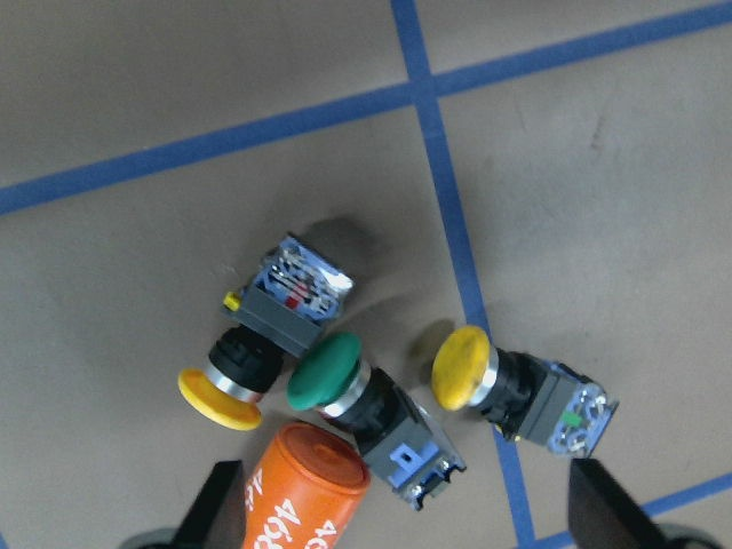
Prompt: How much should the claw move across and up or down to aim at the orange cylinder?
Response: left by 36 mm / down by 28 mm

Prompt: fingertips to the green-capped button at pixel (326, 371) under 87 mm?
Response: yes

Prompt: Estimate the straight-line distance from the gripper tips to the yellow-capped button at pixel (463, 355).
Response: 73 mm

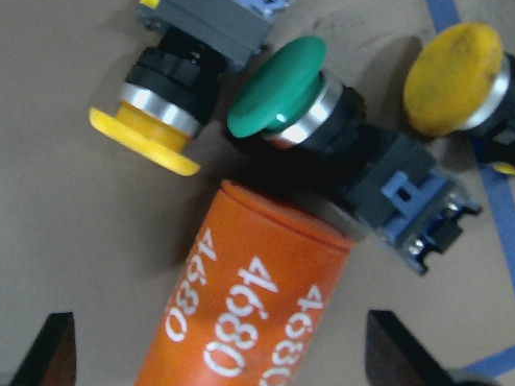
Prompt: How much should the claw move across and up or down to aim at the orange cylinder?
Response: right by 8 mm / up by 22 mm

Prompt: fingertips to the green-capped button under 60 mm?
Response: no

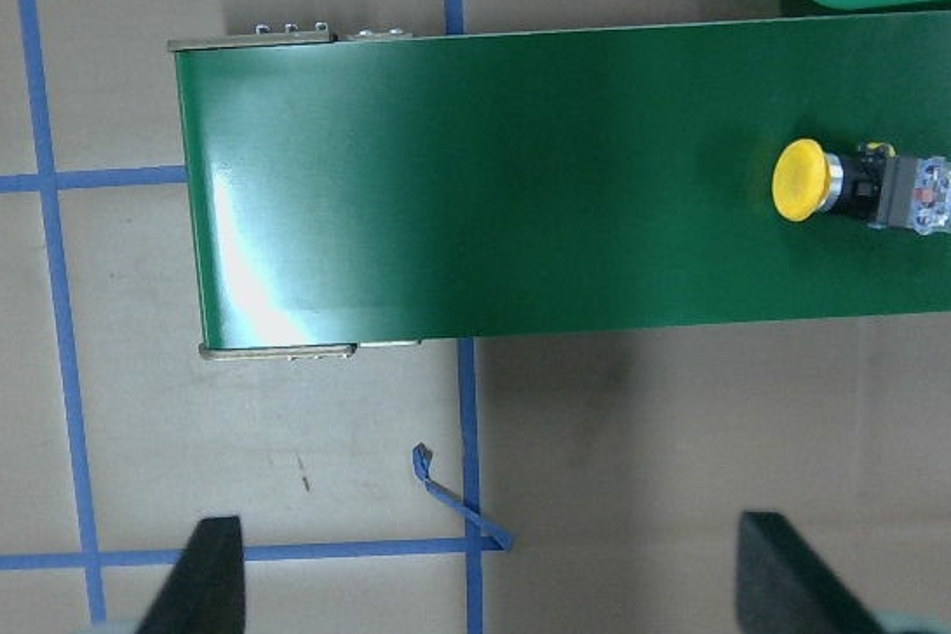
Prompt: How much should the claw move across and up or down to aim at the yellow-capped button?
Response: right by 159 mm / up by 58 mm

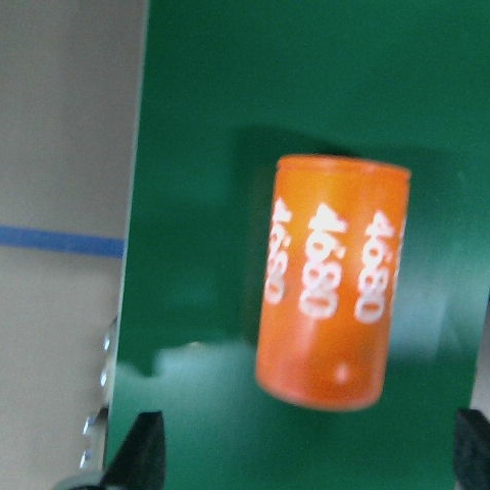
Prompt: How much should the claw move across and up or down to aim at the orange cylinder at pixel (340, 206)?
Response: right by 9 mm / up by 71 mm

